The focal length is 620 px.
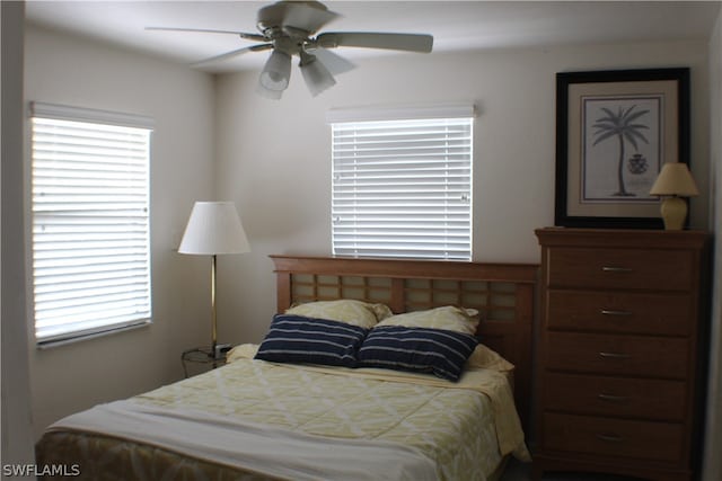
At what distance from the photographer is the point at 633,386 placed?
10.7 ft

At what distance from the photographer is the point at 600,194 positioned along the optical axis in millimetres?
3773

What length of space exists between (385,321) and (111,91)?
7.25ft

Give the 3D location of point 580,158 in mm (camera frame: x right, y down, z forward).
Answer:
(1346, -505, 3820)

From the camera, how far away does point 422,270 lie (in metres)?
4.10

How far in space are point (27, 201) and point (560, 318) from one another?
290cm

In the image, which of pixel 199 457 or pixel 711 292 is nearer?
pixel 199 457

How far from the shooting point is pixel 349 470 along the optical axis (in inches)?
85.9

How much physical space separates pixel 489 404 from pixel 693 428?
45.0 inches

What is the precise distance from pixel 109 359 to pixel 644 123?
11.6 feet

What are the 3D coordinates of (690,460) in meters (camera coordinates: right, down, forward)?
(1.73, 1.15, 3.26)

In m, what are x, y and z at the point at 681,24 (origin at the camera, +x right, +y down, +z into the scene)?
(1.69, -1.14, 3.28)

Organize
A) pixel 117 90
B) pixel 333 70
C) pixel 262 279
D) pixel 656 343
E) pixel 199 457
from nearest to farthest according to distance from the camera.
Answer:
pixel 199 457 → pixel 333 70 → pixel 656 343 → pixel 117 90 → pixel 262 279

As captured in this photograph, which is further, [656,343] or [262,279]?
[262,279]

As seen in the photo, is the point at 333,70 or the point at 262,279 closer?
the point at 333,70

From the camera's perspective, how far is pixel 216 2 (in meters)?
2.95

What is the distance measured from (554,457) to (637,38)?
2.43 meters

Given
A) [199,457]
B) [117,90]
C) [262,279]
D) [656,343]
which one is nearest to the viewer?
[199,457]

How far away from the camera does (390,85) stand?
4.21 meters

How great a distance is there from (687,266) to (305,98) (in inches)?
106

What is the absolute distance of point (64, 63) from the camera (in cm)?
353

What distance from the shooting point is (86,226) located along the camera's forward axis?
3.66 meters

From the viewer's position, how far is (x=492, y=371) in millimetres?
3566
